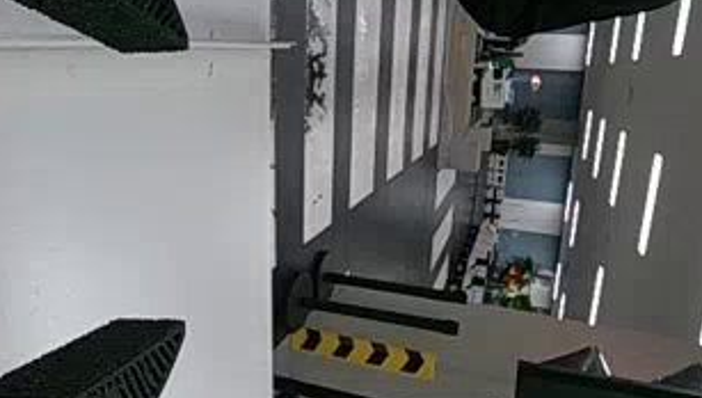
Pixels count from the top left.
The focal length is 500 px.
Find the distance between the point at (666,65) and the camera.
588.5 cm.

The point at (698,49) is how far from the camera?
481.0 cm.

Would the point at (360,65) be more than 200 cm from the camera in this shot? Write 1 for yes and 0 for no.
1

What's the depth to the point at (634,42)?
788.5 cm.

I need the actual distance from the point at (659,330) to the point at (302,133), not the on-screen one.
458.9 cm.

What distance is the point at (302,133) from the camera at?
260.8 cm.

